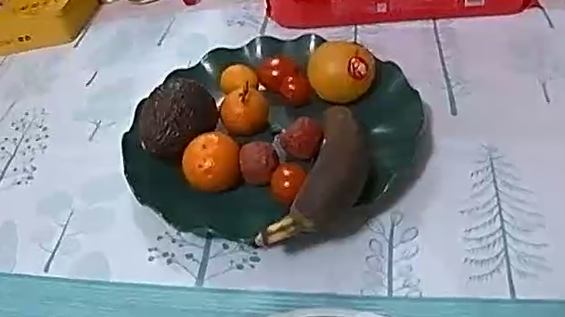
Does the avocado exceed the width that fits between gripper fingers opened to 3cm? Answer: yep
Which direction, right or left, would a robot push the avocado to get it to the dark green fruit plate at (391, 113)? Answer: right
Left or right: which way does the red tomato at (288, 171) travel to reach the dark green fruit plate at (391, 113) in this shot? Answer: right
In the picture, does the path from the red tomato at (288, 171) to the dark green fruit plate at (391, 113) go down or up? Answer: up
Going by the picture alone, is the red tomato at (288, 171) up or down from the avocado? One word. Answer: down
